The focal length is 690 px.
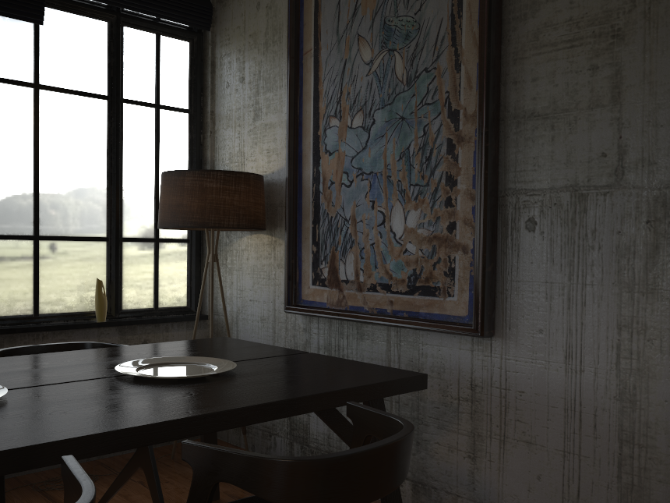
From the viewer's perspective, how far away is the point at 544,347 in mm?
3439

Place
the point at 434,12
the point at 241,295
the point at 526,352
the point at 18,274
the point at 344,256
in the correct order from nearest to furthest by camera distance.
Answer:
1. the point at 526,352
2. the point at 434,12
3. the point at 344,256
4. the point at 18,274
5. the point at 241,295

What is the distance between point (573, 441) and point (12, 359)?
108 inches

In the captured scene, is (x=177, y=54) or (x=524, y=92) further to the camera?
(x=177, y=54)

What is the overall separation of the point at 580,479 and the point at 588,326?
2.43 ft

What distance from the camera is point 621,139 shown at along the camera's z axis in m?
3.17

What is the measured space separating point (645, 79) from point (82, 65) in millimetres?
3755

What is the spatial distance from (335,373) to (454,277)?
1048 mm

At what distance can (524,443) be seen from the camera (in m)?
3.51

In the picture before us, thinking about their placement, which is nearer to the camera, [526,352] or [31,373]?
[31,373]

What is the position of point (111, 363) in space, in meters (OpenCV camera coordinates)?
(-1.06, 0.53, 3.26)

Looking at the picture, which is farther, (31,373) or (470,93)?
(470,93)

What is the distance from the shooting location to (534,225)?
3.49 meters

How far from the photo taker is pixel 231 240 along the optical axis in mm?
5431

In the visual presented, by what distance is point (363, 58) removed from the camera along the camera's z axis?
4.30 meters

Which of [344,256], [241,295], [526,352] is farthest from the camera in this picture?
[241,295]

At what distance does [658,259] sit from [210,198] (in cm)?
272

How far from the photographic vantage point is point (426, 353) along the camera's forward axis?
3991mm

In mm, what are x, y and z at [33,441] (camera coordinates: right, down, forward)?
(-856, 538, 1957)

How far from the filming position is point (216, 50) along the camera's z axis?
559 centimetres

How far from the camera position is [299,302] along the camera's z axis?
4731mm

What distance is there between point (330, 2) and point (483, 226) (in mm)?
1938

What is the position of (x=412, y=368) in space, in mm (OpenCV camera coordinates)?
(459, 692, 4068)
